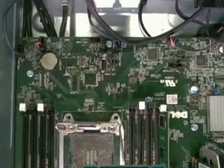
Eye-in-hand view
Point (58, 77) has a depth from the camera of 34.9 cm.
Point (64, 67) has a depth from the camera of 35.0 cm.
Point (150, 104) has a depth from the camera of 33.1 cm.
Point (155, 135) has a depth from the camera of 33.9 cm.
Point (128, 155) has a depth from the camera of 34.2 cm.
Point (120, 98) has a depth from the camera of 34.8 cm.
